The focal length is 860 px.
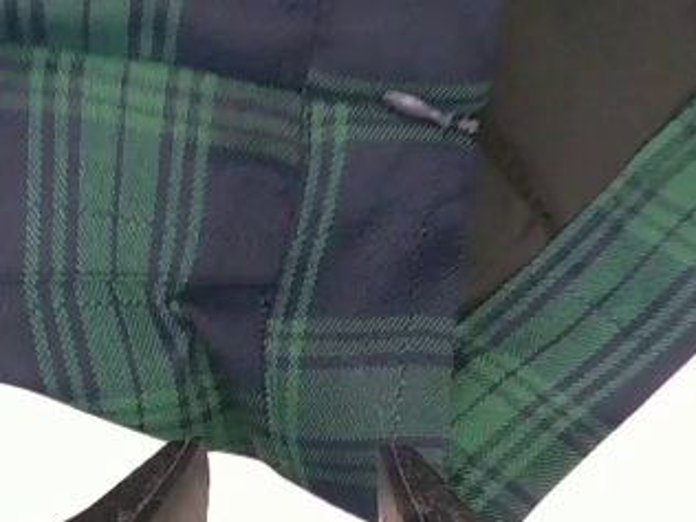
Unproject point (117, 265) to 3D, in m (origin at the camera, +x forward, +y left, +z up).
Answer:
(0.186, 0.050, -0.001)

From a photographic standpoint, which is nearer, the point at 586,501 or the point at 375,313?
the point at 375,313

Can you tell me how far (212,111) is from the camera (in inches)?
7.43

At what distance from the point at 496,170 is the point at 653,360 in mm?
56

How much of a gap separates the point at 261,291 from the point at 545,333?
66 millimetres

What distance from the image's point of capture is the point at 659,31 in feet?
0.655

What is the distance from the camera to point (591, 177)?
20.3cm

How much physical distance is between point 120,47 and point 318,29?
0.136 ft

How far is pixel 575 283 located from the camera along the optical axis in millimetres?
201

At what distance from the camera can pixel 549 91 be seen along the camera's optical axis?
199mm

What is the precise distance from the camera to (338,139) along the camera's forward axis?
190mm

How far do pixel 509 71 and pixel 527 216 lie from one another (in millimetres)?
32

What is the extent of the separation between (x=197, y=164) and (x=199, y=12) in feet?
0.101

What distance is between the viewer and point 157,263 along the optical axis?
18.9cm

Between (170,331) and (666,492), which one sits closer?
(170,331)

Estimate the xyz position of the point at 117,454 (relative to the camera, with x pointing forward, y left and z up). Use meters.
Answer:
(0.214, 0.059, -0.049)

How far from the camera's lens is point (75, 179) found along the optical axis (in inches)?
7.22

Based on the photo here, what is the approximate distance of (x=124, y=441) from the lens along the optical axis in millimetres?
213

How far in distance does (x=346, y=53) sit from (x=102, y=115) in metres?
0.053

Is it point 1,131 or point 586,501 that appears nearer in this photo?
point 1,131

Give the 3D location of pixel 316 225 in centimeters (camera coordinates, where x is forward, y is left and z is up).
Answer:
(18.9, 0.7, 0.7)
